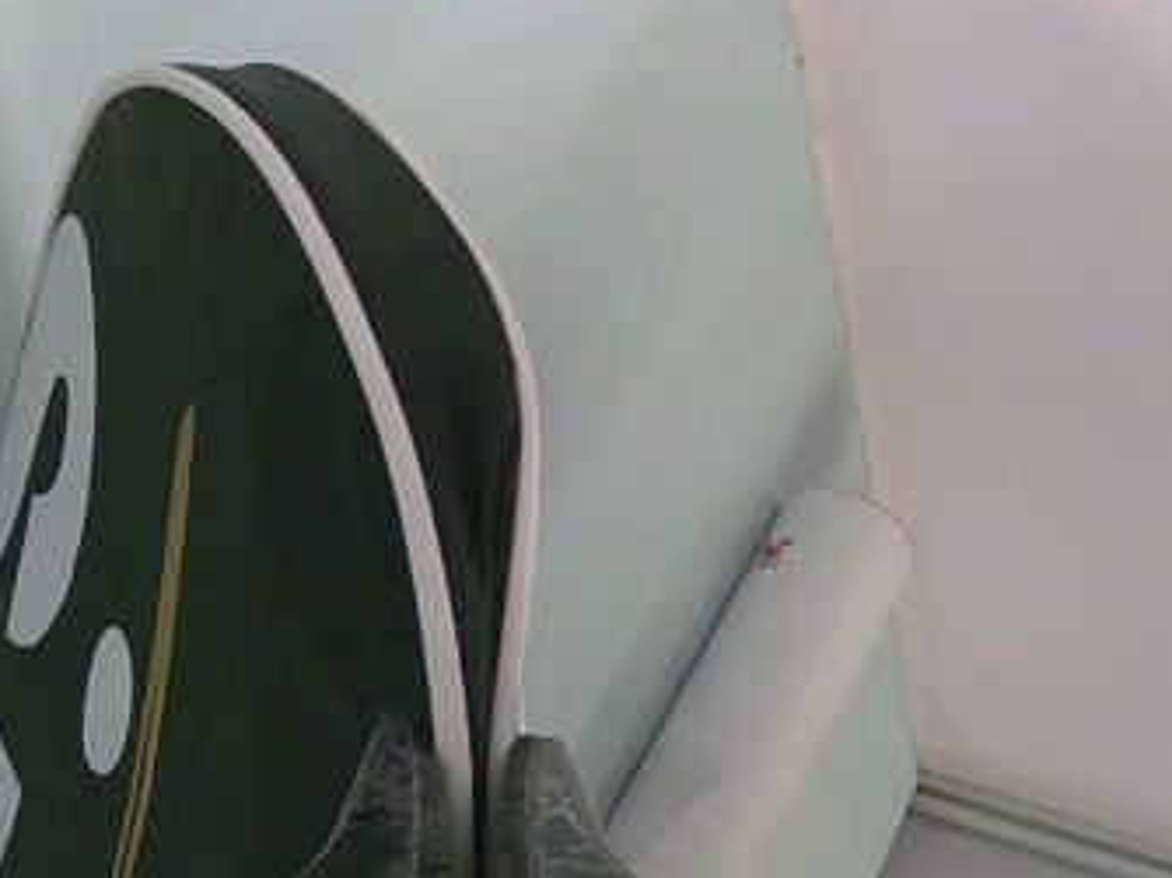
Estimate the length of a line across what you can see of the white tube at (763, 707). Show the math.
Physical size ≈ 6.0 cm
Edges: (695, 672), (823, 738)
Apparent size = √((823 − 695)² + (738 − 672)²) = 144 px
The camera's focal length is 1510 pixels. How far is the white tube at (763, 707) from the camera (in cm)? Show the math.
Depth = focal length × physical size ÷ apparent size = 1510 × 6.0 ÷ 144 = 62.9 cm
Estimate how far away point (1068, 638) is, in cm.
88.4
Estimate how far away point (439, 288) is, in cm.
15.6
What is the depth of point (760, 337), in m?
0.648
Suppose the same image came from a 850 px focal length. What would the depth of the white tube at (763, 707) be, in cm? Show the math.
Depth = focal length × physical size ÷ apparent size = 850 × 6.0 ÷ 144 = 35.4 cm
